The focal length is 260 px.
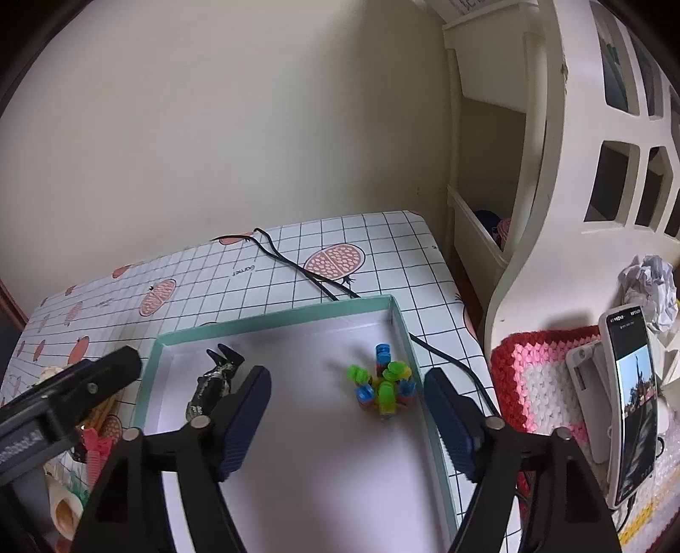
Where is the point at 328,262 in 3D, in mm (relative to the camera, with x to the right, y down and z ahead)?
(-19, -42, 291)

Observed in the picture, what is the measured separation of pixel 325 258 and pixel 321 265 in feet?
0.038

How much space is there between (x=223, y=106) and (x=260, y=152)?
102 mm

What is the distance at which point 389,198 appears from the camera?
1.347 feet

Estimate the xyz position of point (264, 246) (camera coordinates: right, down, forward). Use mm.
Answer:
(-108, -71, 332)

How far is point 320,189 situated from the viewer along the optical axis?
1.302 feet

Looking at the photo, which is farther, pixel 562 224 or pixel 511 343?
pixel 511 343

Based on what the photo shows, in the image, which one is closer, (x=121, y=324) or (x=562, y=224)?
(x=562, y=224)

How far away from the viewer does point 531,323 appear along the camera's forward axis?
0.180m

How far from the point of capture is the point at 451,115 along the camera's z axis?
0.976 feet

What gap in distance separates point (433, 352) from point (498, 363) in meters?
0.056

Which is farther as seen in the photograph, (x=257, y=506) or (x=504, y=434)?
(x=257, y=506)

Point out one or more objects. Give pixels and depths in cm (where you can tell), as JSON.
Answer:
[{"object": "phone", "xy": [633, 404]}, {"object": "crocheted mat", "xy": [540, 383], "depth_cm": 16.5}]

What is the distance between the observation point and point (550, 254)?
12.6 centimetres

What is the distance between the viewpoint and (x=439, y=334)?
20.8 cm

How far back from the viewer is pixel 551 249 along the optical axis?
12.2 centimetres

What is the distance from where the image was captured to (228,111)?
28.6cm

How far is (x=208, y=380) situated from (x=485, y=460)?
0.178 meters
